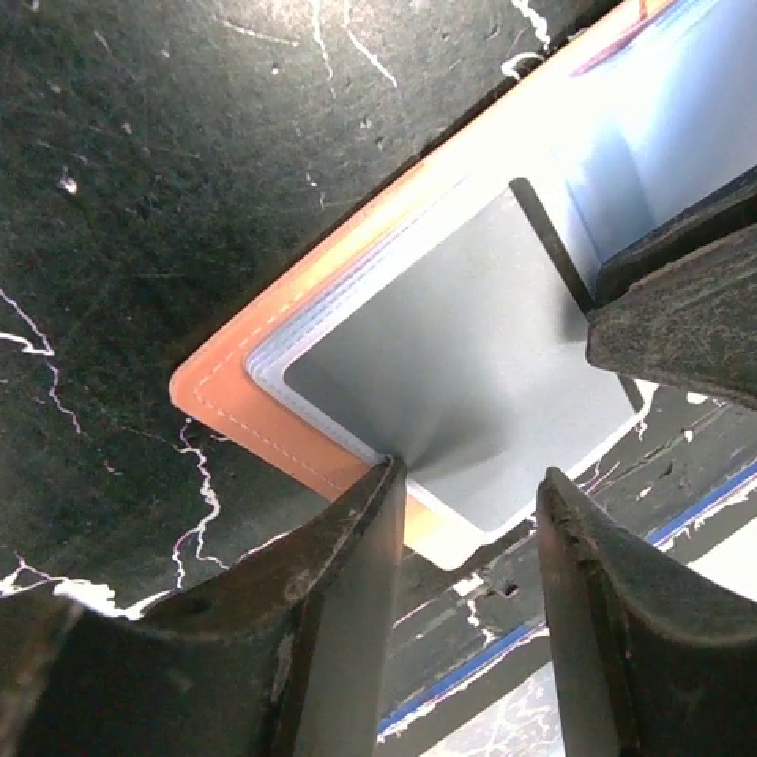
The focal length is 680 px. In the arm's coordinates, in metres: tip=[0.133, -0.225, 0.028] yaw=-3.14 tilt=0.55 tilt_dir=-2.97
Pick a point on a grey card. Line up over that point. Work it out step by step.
Grey card: at (450, 363)
Spot straight below the gripper: (449, 446)
Gap right in the picture: about 0.001 m
Gap up in the picture: about 0.024 m
Picture right, in the arm's axes = (cos(yaw), sin(yaw)) = (cos(-3.14), sin(-3.14)) = (-1.000, -0.002)
Picture up, in the arm's axes = (-sin(yaw), cos(yaw)) = (0.002, -1.000)
Move = gap right * picture right + gap up * picture up = 0.001 * (-1.000, -0.002) + 0.024 * (0.002, -1.000) = (-0.001, -0.024) m
New position = tip + move = (0.133, -0.225) + (-0.001, -0.024) = (0.132, -0.249) m
Length of the move = sqrt((-0.001)^2 + (-0.024)^2) = 0.024 m
Lined up already (within 0.02 m)? 0.024 >= 0.02, so no
